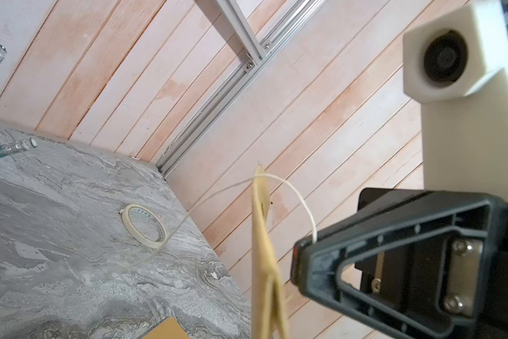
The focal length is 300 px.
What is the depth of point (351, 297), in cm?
11.6
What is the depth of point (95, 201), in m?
0.489
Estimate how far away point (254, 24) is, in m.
0.693
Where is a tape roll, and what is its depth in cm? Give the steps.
Pixel: (134, 208)
Edge pixels: (126, 207), (161, 243)
Span in pixels = √((161 − 126)² + (243 − 207)²) = 50 px
True span ≈ 8.6 cm
Distance = focal length × true span / span in pixels = 300 × 8.6 / 50 = 51.6 cm
